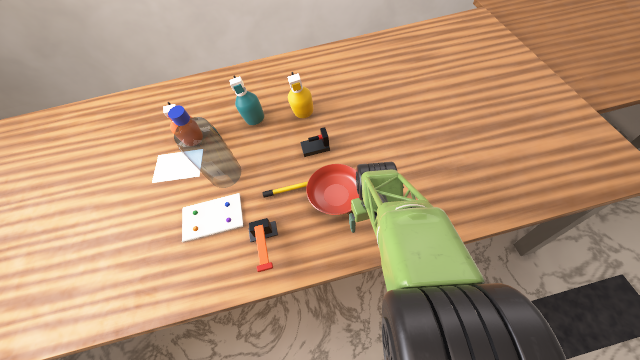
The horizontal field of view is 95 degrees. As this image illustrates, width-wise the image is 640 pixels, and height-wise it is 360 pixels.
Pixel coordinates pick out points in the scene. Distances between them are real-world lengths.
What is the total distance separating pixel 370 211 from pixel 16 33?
102.16 inches

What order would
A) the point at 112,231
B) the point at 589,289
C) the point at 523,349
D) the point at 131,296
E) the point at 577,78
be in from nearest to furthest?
1. the point at 523,349
2. the point at 131,296
3. the point at 112,231
4. the point at 577,78
5. the point at 589,289

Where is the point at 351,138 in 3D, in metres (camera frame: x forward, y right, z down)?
(1.125, 0.119, -0.157)

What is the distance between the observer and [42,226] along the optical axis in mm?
1040

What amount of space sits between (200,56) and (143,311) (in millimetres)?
2000

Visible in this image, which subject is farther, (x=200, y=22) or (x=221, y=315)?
(x=200, y=22)

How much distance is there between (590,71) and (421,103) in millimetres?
754

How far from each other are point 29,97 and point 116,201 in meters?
1.981

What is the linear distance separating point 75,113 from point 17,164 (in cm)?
30.2

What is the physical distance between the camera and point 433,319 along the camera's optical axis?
231mm

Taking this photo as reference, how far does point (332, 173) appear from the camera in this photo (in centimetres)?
102.3

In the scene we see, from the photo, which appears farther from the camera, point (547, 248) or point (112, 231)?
point (547, 248)

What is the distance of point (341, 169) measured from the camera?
101.2 cm

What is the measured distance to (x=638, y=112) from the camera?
1787 mm

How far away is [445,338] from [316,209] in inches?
30.13

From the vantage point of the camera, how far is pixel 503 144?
104.8 cm

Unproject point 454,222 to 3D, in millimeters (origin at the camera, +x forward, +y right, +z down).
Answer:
(912, 414, 131)

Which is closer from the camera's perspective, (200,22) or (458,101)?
(458,101)

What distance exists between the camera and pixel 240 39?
225.6 cm

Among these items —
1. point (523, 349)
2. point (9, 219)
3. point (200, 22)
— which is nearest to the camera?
point (523, 349)

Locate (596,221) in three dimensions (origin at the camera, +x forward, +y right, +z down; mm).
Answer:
(1613, 1504, 226)

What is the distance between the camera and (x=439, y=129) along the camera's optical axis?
1.109 m

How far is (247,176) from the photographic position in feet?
3.525
